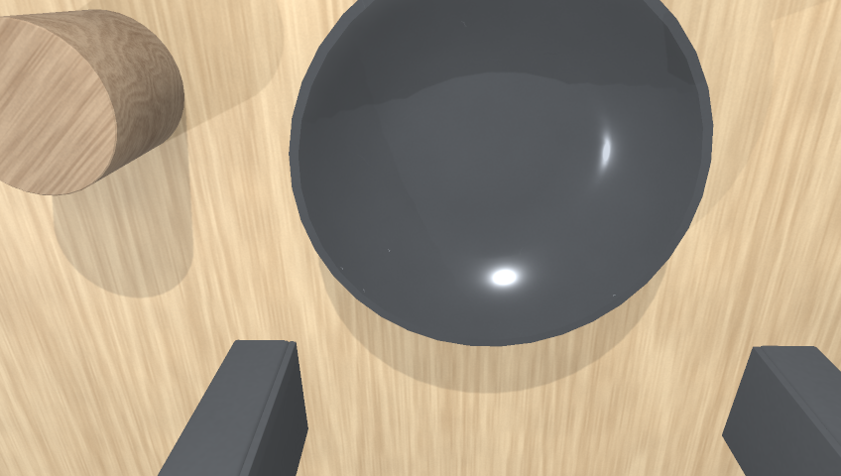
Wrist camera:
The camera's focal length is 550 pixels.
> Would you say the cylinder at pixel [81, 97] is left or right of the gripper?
That's left.
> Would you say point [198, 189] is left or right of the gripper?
That's left.
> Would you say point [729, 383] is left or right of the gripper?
That's right.
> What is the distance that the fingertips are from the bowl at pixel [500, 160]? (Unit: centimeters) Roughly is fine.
approx 13 cm
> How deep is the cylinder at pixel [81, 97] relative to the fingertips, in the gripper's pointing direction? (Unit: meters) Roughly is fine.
Close to 0.09 m.
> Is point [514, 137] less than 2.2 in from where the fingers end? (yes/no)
no
